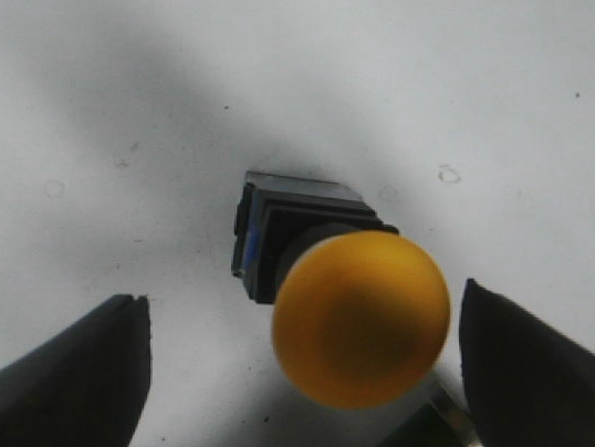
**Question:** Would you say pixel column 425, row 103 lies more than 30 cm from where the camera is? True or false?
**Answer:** false

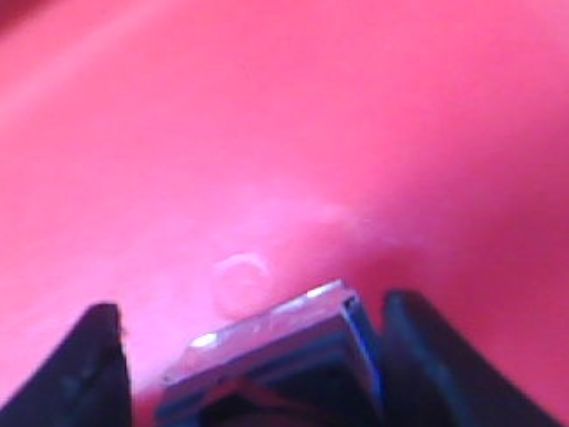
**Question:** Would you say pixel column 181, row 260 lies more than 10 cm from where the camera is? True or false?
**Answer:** true

